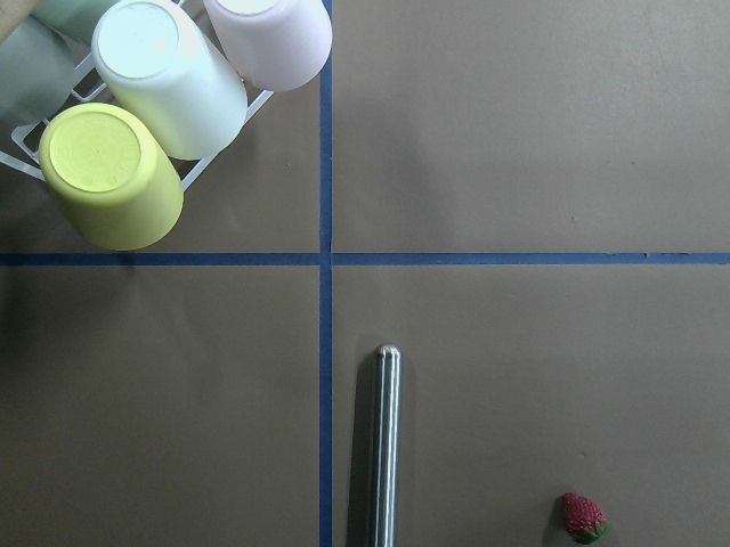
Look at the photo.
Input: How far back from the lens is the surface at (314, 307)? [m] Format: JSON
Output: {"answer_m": 0.425}
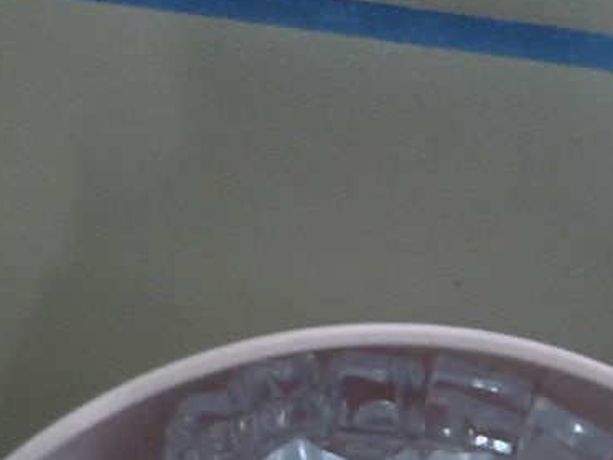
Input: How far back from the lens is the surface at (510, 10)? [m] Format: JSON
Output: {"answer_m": 0.221}
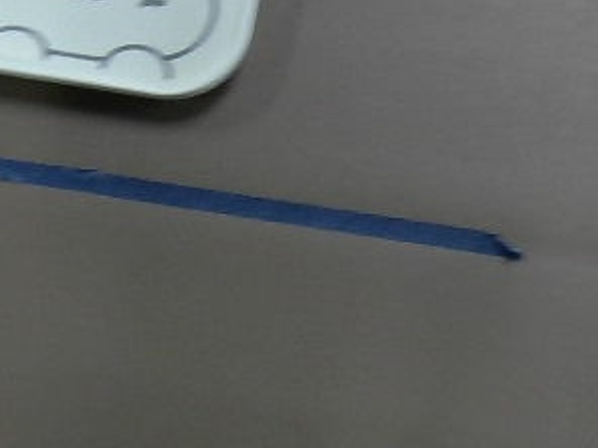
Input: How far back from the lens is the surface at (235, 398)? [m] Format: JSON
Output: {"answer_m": 0.392}
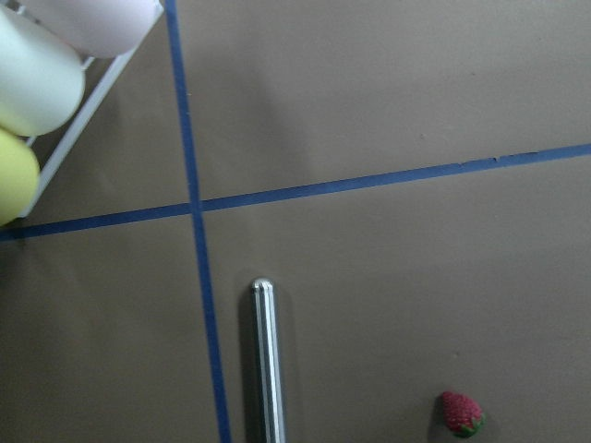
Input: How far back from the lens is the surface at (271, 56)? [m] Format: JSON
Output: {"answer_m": 0.380}
